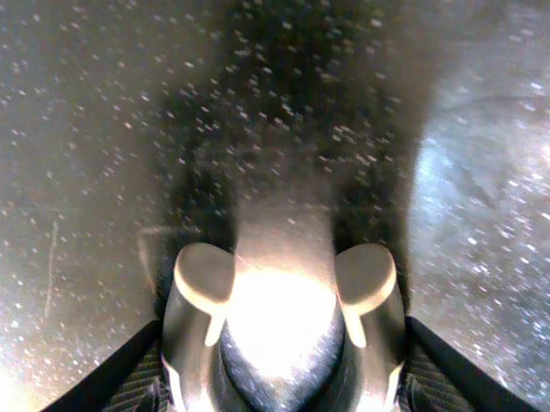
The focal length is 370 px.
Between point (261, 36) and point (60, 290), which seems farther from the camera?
point (60, 290)

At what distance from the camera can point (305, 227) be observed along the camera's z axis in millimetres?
83

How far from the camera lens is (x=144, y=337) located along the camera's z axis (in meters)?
0.082

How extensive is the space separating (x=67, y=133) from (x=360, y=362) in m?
0.077

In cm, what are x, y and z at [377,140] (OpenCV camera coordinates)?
(2.0, -1.3, 7.3)

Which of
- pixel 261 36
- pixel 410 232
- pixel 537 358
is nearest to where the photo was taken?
pixel 261 36

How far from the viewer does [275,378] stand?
108mm

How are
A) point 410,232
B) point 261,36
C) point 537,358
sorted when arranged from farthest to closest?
1. point 537,358
2. point 410,232
3. point 261,36

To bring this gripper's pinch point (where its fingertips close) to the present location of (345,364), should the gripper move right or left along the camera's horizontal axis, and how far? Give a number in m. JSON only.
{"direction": "right", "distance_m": 0.019}

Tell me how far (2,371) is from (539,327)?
150mm

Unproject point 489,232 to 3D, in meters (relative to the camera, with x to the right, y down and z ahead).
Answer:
(0.049, 0.006, 0.084)

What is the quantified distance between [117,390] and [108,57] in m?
0.059

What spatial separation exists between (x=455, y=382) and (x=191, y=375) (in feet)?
0.177

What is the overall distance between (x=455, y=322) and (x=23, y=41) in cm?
11.4

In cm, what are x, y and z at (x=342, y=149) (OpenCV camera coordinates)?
(1.3, -1.1, 7.4)

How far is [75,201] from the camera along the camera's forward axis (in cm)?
7.9

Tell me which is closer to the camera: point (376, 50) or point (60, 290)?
point (376, 50)

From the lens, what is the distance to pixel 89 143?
73 millimetres

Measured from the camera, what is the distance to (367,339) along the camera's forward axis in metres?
0.077

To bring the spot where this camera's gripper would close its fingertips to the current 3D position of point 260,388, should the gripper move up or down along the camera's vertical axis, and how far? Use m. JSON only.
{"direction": "down", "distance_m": 0.019}

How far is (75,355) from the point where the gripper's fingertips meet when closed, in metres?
0.056

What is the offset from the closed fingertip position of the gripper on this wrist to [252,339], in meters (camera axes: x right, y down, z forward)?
(-0.006, 0.000, 0.003)

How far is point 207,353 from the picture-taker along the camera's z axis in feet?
0.266

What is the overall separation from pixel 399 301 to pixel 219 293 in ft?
0.129

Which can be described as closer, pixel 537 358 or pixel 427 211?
pixel 427 211

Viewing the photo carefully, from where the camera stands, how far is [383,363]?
0.262 feet

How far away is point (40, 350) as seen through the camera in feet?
0.332
